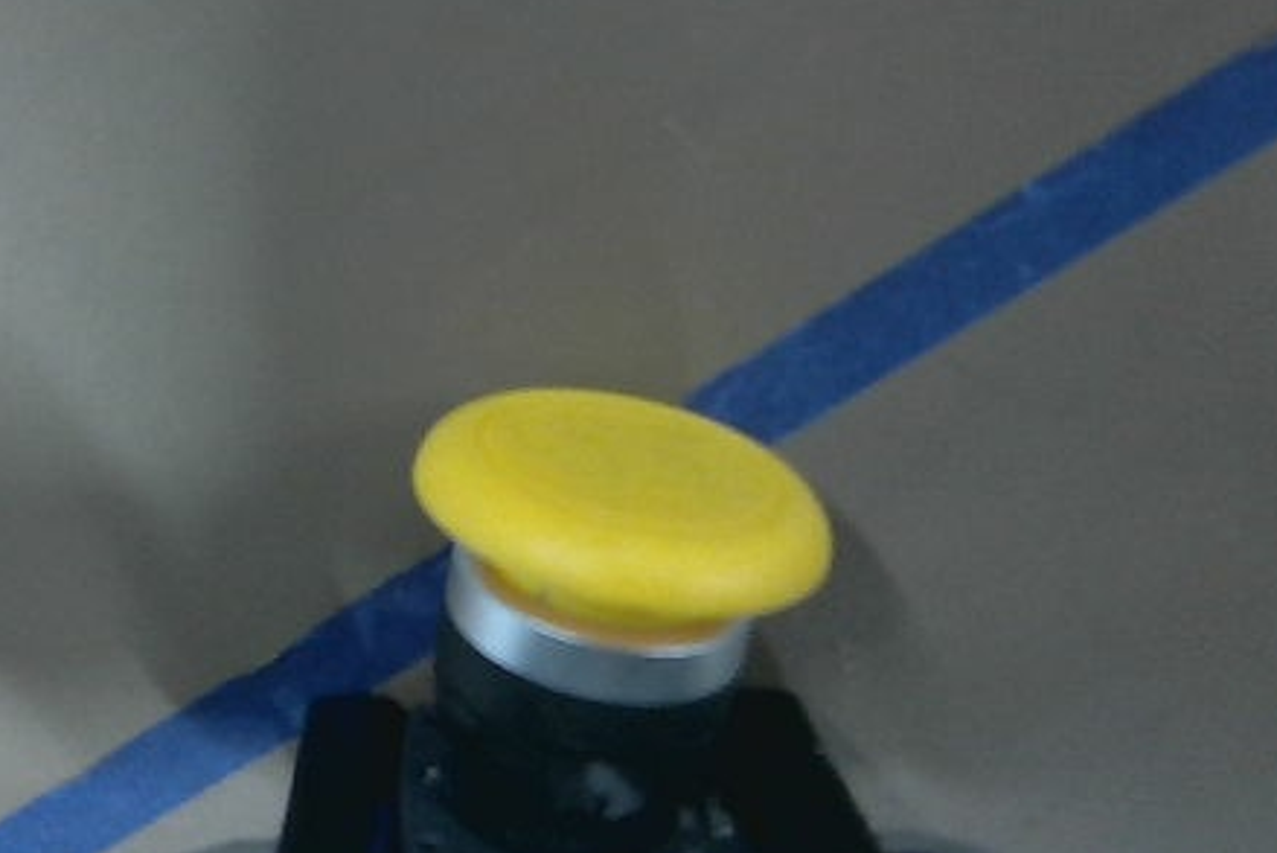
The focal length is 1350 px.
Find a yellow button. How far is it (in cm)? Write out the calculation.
Position in the image: (621, 510)
Endpoints: (415, 477), (831, 547)
Size in pixels = sqrt((831 - 415)^2 + (547 - 477)^2) = 422 px
Real size: about 4.1 cm
Depth = focal length * real size / size in pixels = 1350 * 4.1 / 422 = 13.1 cm
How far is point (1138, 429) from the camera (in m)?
0.146
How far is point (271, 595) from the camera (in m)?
0.151
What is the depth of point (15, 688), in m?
0.154
